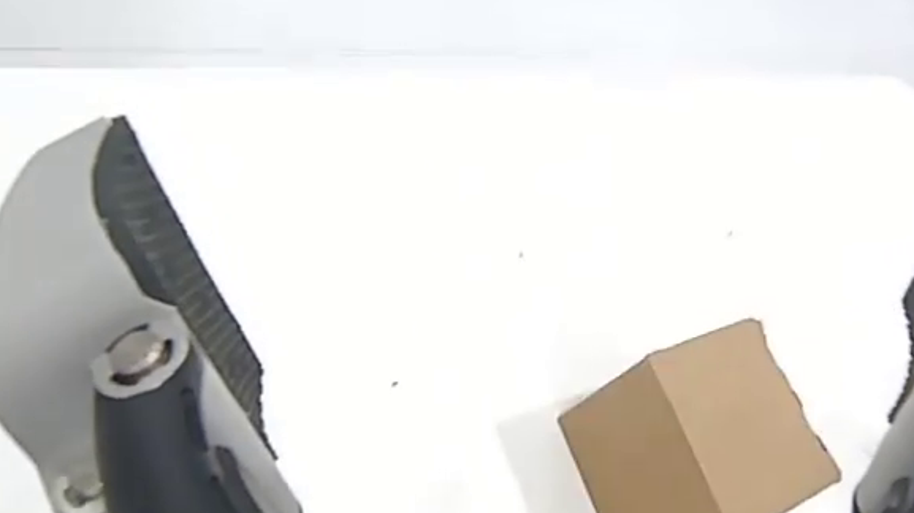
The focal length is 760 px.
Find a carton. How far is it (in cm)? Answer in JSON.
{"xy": [697, 463], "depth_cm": 31.6}
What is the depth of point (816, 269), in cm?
56.9
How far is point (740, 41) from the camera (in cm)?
225.2
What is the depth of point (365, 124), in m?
0.434
